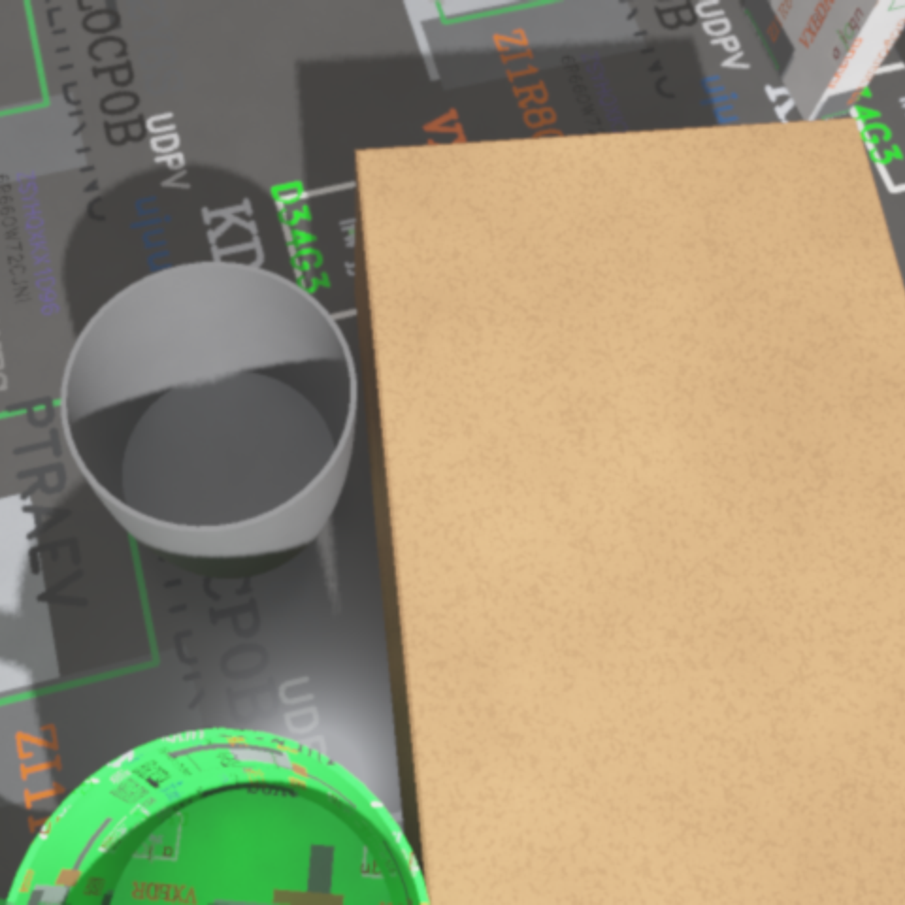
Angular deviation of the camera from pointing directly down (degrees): 22 deg
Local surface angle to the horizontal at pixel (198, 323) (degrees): 86 deg
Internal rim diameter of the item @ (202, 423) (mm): 70 mm
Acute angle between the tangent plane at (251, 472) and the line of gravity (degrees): 90 deg
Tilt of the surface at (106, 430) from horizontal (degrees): 84 deg
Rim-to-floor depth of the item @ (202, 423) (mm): 54 mm
